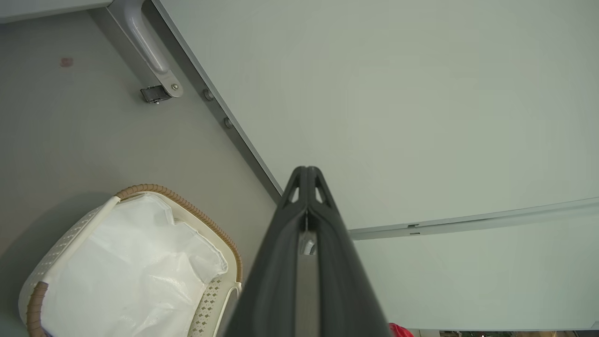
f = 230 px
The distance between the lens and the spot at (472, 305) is 108 centimeters.
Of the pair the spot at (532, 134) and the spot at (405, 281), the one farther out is the spot at (405, 281).
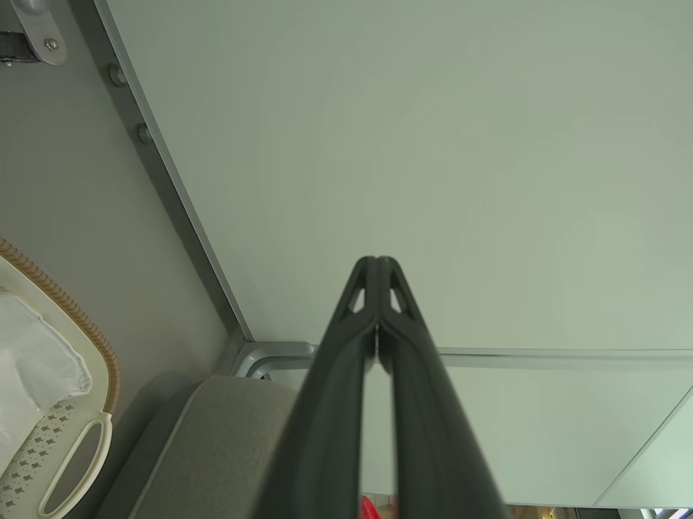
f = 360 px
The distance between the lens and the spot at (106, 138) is 59 centimeters.
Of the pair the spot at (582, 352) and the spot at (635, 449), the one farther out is the spot at (635, 449).
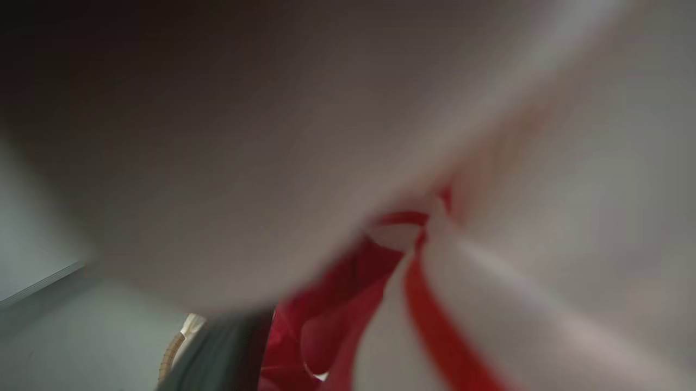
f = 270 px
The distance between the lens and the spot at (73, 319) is 45 centimeters.
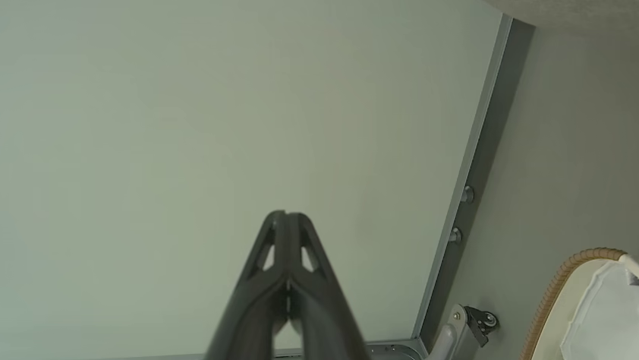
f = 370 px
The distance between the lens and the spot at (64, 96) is 54 centimeters.
